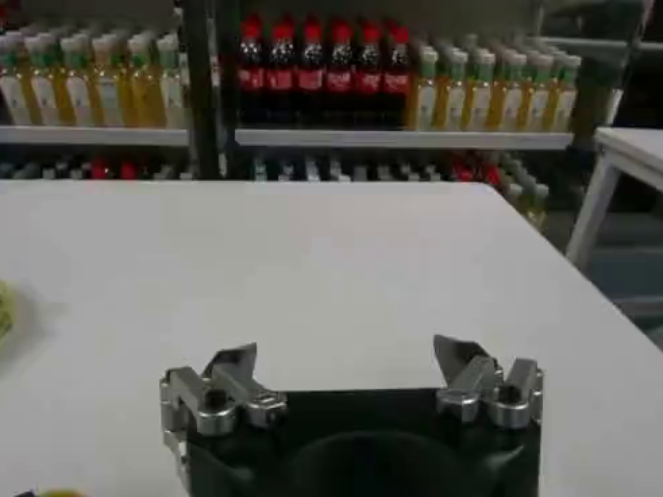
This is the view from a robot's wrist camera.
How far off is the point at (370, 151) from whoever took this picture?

About 138.4 cm.

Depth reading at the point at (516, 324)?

About 39.9 cm.

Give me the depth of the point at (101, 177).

About 116.4 cm.

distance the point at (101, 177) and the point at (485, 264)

About 103.9 cm.

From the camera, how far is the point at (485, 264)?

About 48.9 cm.

